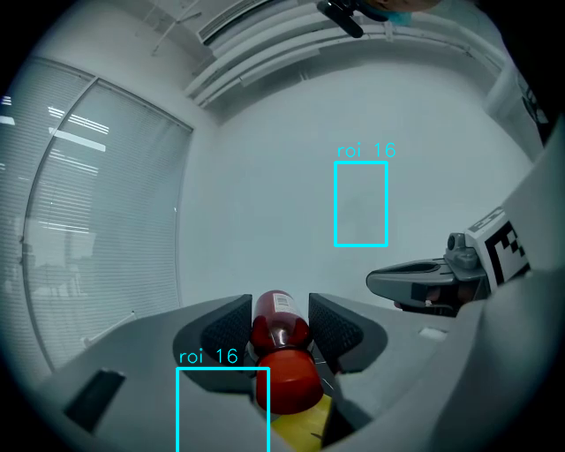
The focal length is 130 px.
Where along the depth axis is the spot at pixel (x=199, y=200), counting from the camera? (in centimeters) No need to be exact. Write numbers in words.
one hundred sixteen centimetres
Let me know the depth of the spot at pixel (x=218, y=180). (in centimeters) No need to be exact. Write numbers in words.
one hundred seventeen centimetres
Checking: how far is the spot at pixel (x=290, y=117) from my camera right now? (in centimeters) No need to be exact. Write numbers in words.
ninety-two centimetres
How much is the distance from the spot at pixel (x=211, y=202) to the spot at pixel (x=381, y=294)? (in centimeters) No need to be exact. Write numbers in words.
one hundred thirty-four centimetres
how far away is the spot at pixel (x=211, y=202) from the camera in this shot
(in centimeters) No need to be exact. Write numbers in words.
one hundred sixteen centimetres
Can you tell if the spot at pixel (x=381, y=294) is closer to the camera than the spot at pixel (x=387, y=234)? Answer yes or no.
yes
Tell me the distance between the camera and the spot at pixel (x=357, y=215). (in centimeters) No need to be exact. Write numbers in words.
sixty-four centimetres
